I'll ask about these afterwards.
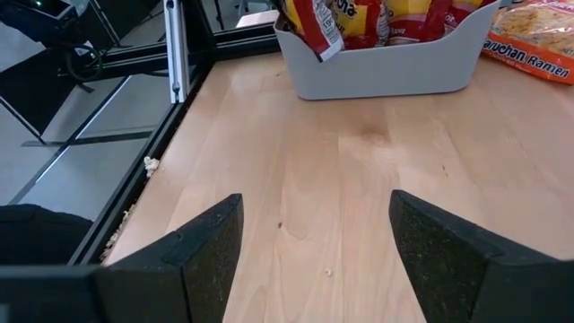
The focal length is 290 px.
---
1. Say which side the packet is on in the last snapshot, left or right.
right
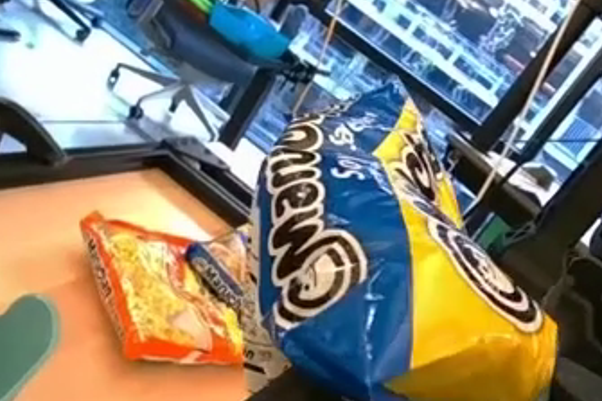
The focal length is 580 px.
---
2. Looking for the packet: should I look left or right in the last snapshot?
left
